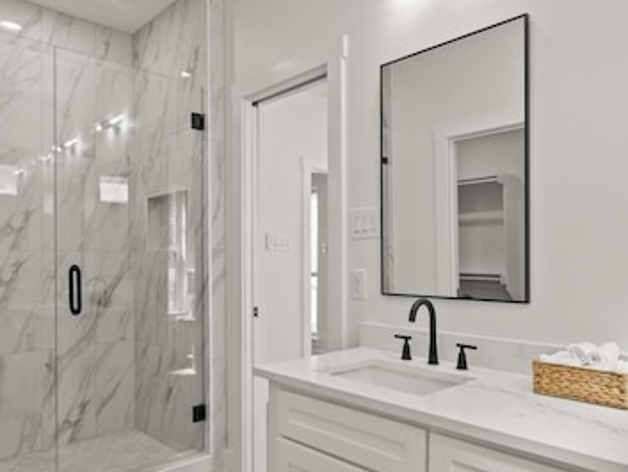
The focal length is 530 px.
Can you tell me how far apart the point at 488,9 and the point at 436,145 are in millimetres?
483

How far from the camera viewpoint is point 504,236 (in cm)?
171

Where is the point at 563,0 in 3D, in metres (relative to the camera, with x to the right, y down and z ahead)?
(0.77, -0.72, 1.59)

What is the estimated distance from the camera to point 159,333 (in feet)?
10.9

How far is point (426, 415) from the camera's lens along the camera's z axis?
1204 millimetres

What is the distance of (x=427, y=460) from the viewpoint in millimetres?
1218

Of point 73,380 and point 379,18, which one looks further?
point 73,380

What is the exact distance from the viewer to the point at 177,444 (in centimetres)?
317

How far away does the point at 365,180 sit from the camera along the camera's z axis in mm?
2251

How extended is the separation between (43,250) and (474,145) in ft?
7.87

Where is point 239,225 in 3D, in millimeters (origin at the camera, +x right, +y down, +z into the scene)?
(-401, -52, 2989)

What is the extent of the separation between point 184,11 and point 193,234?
136 centimetres

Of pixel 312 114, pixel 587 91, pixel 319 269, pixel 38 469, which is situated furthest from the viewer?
pixel 319 269

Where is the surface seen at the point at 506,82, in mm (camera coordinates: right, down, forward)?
(644, -507, 1724)

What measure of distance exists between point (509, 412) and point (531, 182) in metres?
0.78

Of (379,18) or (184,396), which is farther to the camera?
(184,396)

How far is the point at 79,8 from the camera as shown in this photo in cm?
354

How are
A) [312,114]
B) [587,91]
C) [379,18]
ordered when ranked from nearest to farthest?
[587,91] < [379,18] < [312,114]

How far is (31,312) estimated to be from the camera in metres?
2.96

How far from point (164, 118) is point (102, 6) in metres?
0.84

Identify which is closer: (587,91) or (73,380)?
(587,91)

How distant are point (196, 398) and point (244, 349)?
1.52ft

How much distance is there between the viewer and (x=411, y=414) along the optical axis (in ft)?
4.06
